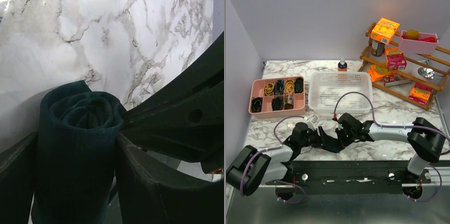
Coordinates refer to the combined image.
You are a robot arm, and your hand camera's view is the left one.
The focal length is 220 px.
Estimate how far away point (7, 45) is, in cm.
12.9
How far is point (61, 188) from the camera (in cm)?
12.4
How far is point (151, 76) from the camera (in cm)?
30.3
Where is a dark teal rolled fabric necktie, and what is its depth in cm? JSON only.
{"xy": [78, 187], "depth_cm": 12.3}
